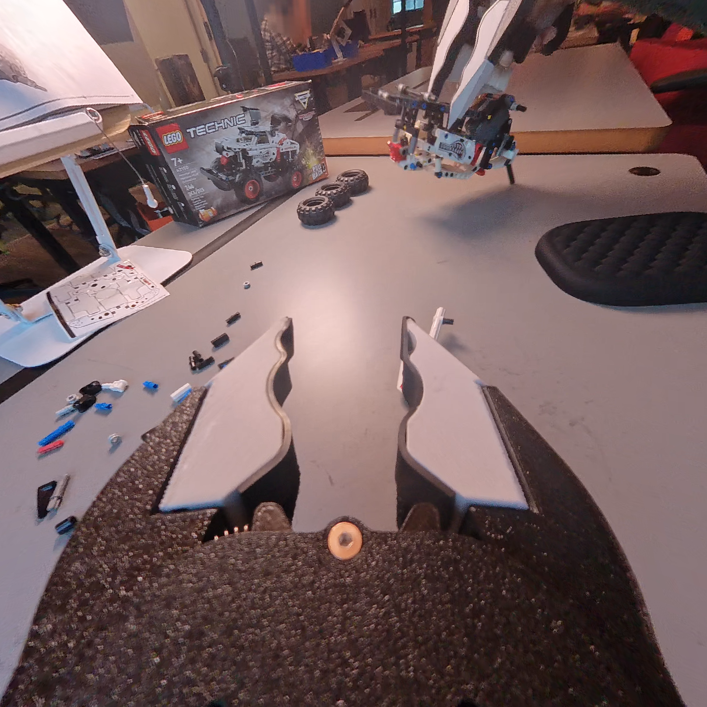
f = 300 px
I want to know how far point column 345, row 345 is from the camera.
about 265 millimeters

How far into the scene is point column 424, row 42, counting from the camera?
about 3807 millimeters

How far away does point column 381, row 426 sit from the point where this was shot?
about 208 millimeters

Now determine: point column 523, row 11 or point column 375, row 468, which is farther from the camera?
point column 523, row 11

